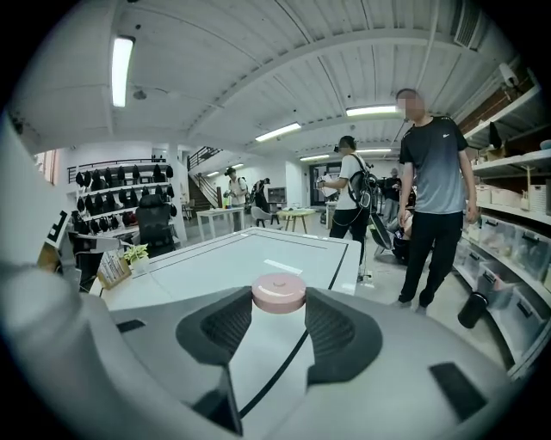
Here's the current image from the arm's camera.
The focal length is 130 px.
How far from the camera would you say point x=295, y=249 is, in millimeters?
Around 460 mm.
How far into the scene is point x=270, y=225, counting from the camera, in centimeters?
Around 245.2 cm.
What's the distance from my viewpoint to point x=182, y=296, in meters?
Around 0.222 m.
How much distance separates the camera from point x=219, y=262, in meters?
Around 0.382 m.
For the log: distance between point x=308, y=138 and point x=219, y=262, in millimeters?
Around 4747 mm.
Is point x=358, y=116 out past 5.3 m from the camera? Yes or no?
No.
